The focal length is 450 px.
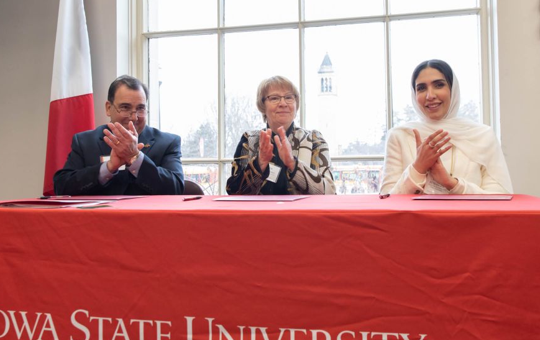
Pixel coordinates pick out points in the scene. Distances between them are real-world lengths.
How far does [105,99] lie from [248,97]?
878mm

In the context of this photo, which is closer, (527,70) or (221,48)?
(527,70)

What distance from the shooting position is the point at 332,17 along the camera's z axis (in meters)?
2.73

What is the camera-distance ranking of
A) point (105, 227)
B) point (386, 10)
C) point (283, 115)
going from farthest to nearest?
point (386, 10) → point (283, 115) → point (105, 227)

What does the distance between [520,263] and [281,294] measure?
431 mm

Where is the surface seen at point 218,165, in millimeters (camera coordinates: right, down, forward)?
(-326, -28, 2884)

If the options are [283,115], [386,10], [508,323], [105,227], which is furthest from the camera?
[386,10]

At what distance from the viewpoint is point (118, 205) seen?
113 centimetres

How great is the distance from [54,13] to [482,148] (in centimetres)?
264

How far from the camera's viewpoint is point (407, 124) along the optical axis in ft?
6.65

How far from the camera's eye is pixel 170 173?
1888mm

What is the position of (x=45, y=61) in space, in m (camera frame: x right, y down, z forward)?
(-1.43, -0.69, 2.93)

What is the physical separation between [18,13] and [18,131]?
766 mm

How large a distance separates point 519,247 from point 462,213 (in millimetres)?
108

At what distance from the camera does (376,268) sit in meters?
0.85

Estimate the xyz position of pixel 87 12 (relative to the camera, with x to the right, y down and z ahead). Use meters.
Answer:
(-1.14, -0.99, 2.87)

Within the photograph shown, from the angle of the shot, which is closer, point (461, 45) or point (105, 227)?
point (105, 227)

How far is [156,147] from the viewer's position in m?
2.12

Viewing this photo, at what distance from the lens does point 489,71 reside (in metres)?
2.49

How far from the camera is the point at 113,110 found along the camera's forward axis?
7.18 ft

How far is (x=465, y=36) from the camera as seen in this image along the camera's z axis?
257 cm

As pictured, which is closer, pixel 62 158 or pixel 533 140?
pixel 533 140

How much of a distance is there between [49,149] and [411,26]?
222cm
